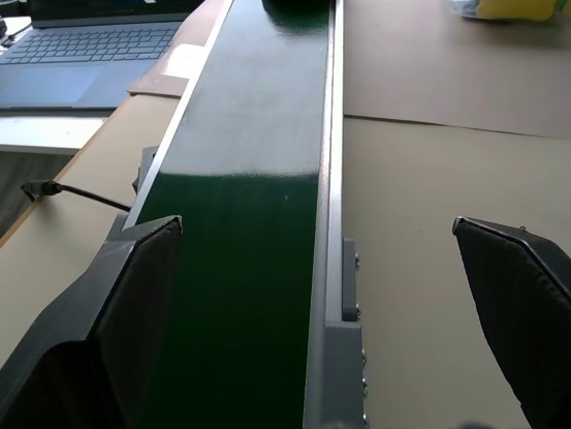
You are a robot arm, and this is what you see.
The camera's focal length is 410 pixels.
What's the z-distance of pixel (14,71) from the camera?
51.3 centimeters

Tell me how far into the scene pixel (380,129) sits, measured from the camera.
29.8 centimeters

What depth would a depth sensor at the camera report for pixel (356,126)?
30.3 centimeters

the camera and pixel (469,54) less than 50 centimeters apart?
yes

